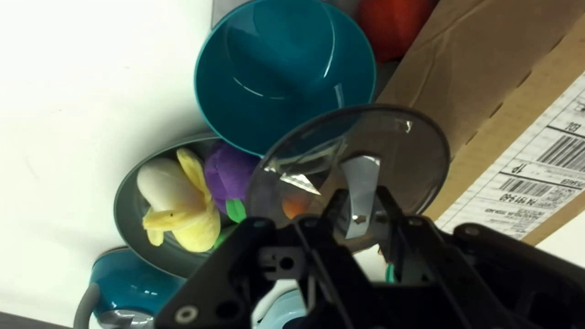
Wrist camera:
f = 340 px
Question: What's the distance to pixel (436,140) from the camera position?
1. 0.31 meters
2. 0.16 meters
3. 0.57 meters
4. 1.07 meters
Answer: 2

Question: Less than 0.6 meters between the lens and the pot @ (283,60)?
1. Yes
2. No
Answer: 1

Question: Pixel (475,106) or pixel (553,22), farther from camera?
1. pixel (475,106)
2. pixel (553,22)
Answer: 1

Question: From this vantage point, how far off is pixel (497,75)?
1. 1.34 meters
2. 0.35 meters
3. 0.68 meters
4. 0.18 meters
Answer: 4

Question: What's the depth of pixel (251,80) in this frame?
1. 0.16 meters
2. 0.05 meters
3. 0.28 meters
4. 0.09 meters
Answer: 3

